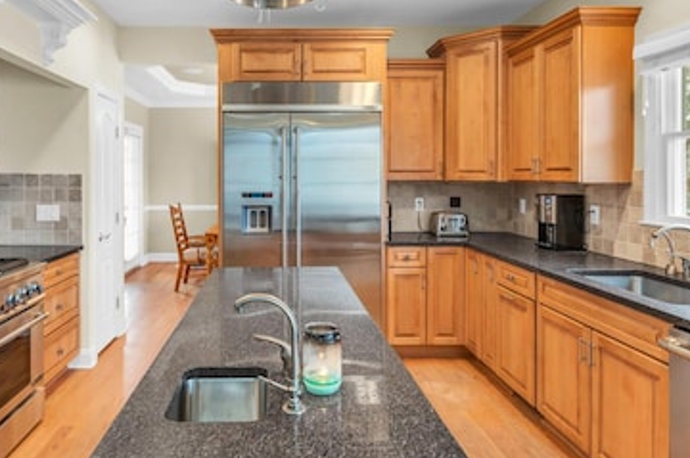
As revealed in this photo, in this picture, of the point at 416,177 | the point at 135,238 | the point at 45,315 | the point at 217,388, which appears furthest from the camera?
the point at 135,238

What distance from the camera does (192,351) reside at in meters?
1.47

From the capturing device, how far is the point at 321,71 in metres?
3.59

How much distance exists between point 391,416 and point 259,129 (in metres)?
2.71

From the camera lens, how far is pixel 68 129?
3.26 meters

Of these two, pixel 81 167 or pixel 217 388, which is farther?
pixel 81 167

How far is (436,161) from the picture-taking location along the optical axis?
4.04 metres

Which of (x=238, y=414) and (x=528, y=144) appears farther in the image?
(x=528, y=144)

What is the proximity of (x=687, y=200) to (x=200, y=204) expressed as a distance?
6.42m

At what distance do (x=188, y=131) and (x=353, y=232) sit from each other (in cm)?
490

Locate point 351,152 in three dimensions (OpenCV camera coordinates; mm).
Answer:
(26, -585, 3621)

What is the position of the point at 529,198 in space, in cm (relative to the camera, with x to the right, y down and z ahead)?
(142, -27, 409)

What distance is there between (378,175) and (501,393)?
1644 mm

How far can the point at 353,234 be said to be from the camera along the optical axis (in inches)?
146

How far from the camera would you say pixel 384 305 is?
3.79 m

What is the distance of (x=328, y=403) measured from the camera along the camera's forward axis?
1191mm

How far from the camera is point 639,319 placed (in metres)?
2.13

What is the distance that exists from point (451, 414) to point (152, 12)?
3.53 m

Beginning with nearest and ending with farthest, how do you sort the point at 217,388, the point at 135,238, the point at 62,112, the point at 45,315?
the point at 217,388 < the point at 45,315 < the point at 62,112 < the point at 135,238

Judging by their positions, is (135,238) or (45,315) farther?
(135,238)

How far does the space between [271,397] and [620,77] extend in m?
2.73

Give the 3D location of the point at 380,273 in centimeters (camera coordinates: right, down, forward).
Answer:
(23, 30, 376)

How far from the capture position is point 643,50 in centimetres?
280
